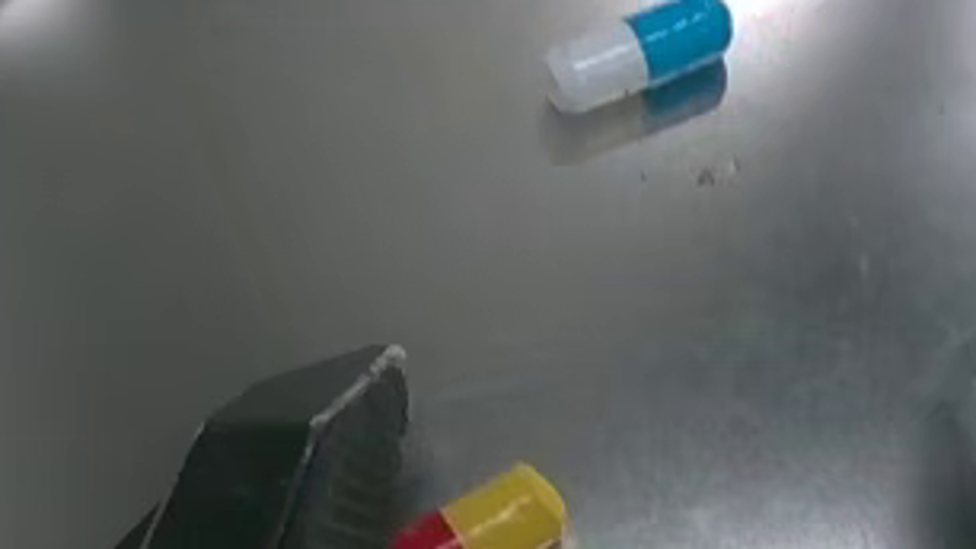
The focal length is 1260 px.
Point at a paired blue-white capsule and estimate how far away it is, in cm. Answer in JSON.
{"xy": [674, 36], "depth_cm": 12.2}
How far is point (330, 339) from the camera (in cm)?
11.3
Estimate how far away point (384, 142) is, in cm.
12.3
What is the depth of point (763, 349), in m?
0.112
